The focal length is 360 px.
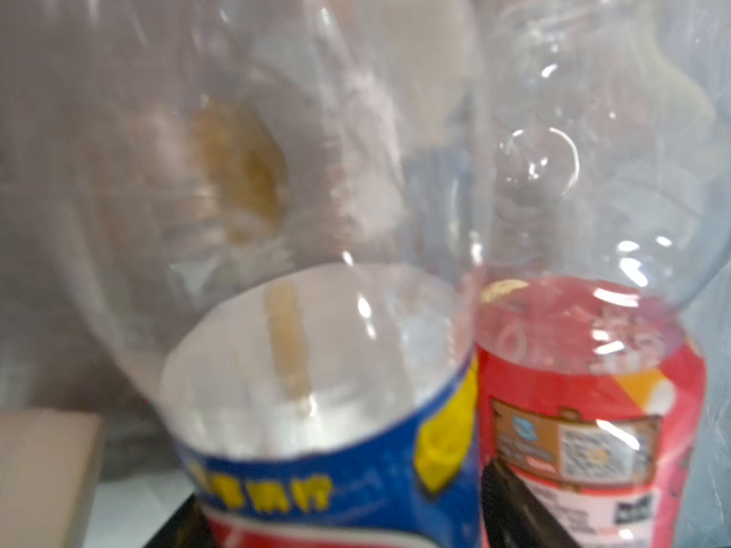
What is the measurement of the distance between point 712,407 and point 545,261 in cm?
21.7

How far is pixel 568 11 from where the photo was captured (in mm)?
110

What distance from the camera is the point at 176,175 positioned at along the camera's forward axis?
8.0 centimetres

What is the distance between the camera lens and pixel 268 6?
0.08 metres

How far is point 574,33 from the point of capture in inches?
4.46

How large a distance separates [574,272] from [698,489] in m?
0.27

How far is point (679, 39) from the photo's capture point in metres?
0.13

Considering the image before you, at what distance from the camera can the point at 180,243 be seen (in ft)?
0.28

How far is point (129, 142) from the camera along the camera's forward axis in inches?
2.96

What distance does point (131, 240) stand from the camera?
8.0 cm

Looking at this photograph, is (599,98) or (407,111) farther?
(599,98)

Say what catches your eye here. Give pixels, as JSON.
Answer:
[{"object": "blue-labelled bottle", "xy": [296, 296]}]

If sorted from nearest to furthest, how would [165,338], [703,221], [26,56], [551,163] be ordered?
1. [26,56]
2. [165,338]
3. [551,163]
4. [703,221]

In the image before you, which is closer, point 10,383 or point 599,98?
point 10,383

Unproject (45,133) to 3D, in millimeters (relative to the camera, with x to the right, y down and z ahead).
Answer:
(-63, -26, 69)

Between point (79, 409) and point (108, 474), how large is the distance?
2.0 centimetres

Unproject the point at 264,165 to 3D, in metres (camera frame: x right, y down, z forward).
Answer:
(-0.025, -0.025, 0.087)

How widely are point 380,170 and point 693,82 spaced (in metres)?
0.14
